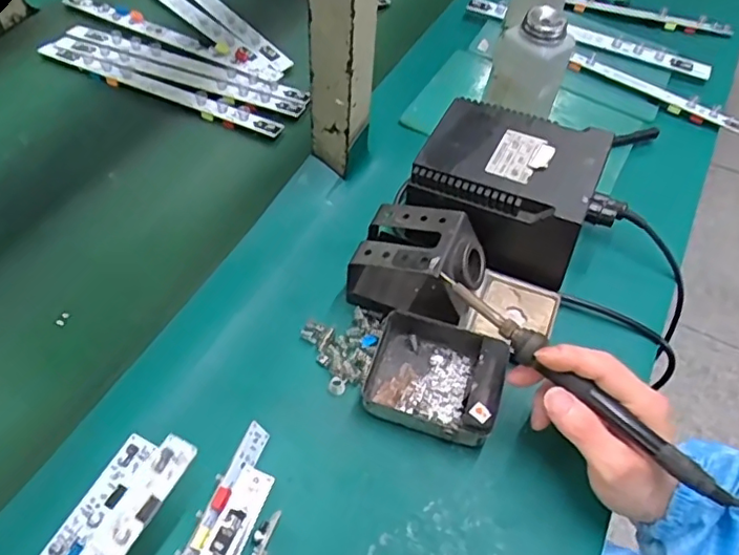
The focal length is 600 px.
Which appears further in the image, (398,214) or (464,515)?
(398,214)

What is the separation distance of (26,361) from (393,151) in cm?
37.2

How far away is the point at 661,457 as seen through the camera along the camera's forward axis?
0.343 m

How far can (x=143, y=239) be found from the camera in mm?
510

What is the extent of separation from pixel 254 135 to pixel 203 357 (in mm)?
245

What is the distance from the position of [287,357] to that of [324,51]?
0.779ft

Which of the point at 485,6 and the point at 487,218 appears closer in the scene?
the point at 487,218

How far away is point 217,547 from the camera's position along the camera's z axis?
1.150 feet

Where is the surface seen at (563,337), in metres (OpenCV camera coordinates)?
(0.164, 0.051, 0.507)

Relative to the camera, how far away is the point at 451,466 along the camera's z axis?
41.4 centimetres

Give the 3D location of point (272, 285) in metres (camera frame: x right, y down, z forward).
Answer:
(-0.080, 0.007, 0.492)

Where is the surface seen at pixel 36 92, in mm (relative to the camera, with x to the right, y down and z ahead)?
(-343, -190, 615)

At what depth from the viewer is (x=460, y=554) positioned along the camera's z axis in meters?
0.382

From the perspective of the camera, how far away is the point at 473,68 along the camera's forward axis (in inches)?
26.73

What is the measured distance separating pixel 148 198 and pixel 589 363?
39.5 cm

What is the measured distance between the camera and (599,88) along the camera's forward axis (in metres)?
0.656

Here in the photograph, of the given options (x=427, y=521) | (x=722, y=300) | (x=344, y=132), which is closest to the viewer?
(x=427, y=521)

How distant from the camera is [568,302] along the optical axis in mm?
492

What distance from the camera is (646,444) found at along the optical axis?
1.140 feet

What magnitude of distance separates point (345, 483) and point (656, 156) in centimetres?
46.4

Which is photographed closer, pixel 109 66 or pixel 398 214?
pixel 398 214

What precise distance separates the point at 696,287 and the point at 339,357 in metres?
1.184

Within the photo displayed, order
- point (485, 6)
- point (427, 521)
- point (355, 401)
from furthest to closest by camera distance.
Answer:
1. point (485, 6)
2. point (355, 401)
3. point (427, 521)
